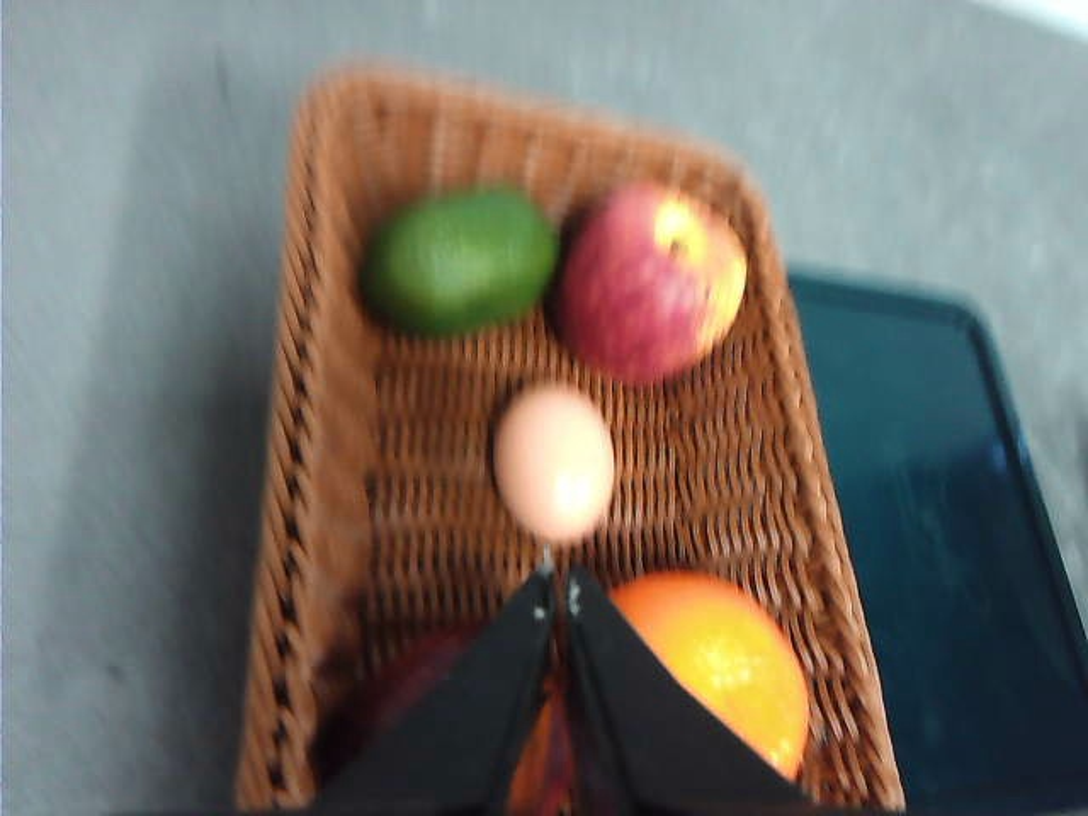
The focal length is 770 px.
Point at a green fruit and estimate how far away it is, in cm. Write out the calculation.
Position in the image: (463, 262)
Endpoints: (361, 287), (557, 238)
Size in pixels = √((557 − 361)² + (287 − 238)²) = 202 px
True size ≈ 7.6 cm
Distance from the camera = focal length × true size ÷ size in pixels = 770 × 7.6 ÷ 202 = 29.0 cm
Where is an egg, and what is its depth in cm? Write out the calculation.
Position in the image: (553, 441)
Endpoints: (554, 385), (554, 543)
Size in pixels = 543 − 385 = 158 px
True size ≈ 5.9 cm
Distance from the camera = focal length × true size ÷ size in pixels = 770 × 5.9 ÷ 158 = 28.8 cm
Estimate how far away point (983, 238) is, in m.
0.514
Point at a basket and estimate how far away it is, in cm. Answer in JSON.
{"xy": [391, 544], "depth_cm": 27.4}
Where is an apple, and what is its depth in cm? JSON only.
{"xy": [651, 288], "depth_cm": 28.1}
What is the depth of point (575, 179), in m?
0.335
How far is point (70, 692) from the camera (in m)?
0.231
